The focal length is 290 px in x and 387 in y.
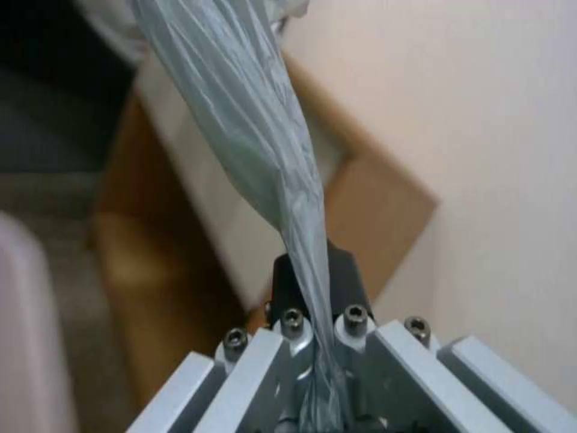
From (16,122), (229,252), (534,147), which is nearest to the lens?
(229,252)

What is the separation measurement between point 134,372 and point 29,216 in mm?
333

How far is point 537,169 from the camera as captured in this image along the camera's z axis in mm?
422

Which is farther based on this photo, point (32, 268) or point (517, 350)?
point (517, 350)

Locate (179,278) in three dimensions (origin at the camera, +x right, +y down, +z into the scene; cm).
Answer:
(-22.0, 9.2, 58.3)

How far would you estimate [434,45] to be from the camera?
1.687ft

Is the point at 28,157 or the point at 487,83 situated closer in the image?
the point at 487,83

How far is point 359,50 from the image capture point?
1.973ft

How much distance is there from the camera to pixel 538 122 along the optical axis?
424 millimetres

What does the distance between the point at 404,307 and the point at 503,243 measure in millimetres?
174

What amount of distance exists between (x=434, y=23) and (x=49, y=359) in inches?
24.46

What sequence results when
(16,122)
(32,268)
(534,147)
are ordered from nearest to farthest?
(32,268), (534,147), (16,122)

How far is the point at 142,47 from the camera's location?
50.9 cm

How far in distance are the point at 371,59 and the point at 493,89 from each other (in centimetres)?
21.9

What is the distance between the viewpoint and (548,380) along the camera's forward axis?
0.408 m

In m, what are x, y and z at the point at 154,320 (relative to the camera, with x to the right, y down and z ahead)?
(-0.230, 0.131, 0.495)

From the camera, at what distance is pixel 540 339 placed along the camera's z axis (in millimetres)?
414

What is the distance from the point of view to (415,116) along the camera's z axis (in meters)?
0.528

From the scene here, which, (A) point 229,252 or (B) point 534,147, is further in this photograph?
(B) point 534,147

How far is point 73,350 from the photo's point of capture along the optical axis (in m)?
0.468

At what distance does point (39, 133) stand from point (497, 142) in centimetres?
81.6

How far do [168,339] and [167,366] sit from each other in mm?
38

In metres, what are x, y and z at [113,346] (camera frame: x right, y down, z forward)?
(-0.305, 0.167, 0.502)
